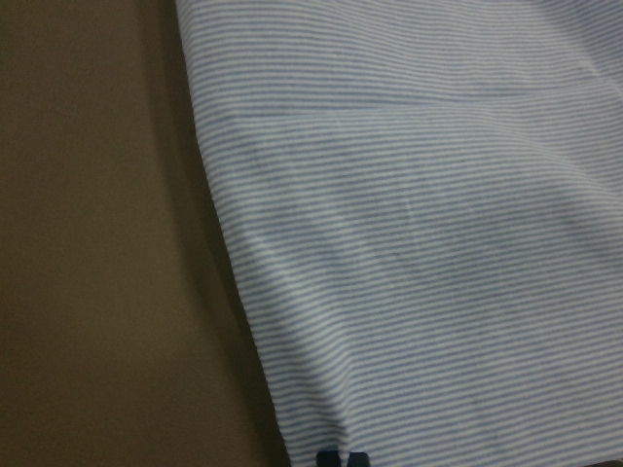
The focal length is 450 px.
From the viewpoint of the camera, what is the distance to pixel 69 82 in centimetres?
15.3

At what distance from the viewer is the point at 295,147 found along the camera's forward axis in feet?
0.522

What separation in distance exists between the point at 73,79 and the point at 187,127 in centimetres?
4.0

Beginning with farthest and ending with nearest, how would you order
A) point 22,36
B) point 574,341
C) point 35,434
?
1. point 574,341
2. point 22,36
3. point 35,434

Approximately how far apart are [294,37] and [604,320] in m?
0.167

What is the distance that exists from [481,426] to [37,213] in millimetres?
166

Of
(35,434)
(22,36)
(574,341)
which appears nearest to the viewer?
(35,434)

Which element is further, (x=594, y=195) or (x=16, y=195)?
(x=594, y=195)

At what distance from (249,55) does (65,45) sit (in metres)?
0.063

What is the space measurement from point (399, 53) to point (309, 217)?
89mm

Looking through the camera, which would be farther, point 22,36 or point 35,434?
point 22,36

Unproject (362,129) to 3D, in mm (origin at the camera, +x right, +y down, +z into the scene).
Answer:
(19, -40, 171)

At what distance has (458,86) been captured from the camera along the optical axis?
0.200 meters

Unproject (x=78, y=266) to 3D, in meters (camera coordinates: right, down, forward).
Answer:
(-0.074, 0.009, 0.143)

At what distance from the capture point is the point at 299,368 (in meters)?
0.147

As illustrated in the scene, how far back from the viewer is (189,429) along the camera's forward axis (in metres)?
0.146

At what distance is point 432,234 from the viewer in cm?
17.2

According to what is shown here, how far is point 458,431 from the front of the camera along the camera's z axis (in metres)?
0.159

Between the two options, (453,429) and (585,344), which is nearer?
(453,429)

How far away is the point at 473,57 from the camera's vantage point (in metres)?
0.208

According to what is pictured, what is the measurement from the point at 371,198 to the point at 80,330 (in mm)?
106

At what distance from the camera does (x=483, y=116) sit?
195 mm

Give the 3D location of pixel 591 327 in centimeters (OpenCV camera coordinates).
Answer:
(11.3, 3.7, 18.2)
